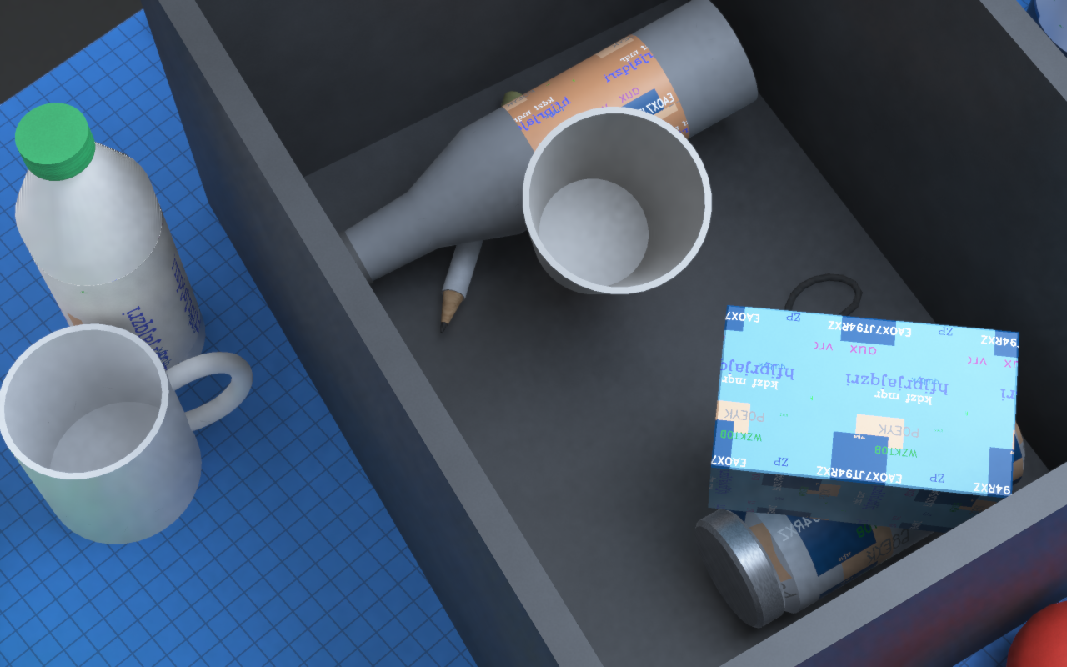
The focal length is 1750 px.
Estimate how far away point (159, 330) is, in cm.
83.2
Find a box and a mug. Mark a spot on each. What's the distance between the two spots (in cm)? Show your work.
Box: at (863, 418), depth ~ 71.7 cm
Mug: at (103, 418), depth ~ 86.7 cm
Gap in the image plane ~ 34.7 cm
Depth gap = 86.7 - 71.7 = 15.0 cm
Distance = sqrt(gap in the image plane**2 + depth gap**2) = sqrt(34.7**2 + 15.0**2) = 37.8 cm
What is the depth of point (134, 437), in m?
0.862
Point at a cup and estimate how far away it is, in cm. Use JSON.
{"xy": [615, 202], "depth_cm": 85.8}
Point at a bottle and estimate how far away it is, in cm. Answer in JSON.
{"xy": [497, 149], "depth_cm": 85.4}
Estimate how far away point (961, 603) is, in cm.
67.0
